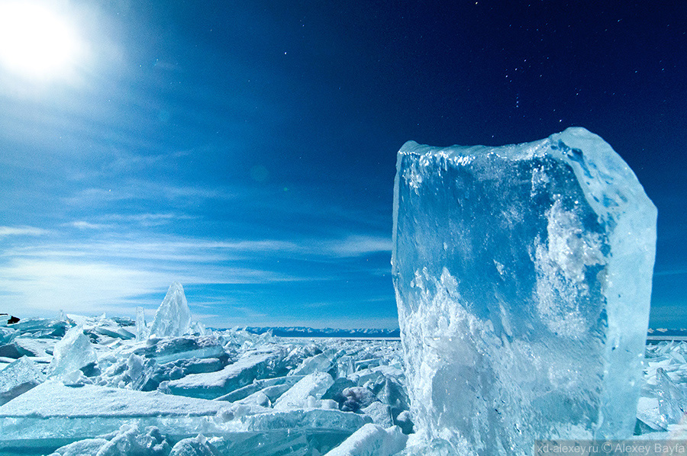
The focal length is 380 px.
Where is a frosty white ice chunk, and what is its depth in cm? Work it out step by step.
Position in the image: (222, 377)
Opposite edges: (172, 393), (273, 360)
Size in the image = √((273 − 172)² + (393 − 360)²) = 106 px
True size ≈ 82.0 cm
Distance from the camera = focal length × true size / size in the image = 380 × 82.0 / 106 = 294.0 cm
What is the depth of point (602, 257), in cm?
141.5
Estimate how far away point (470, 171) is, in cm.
171.1
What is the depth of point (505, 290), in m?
1.645
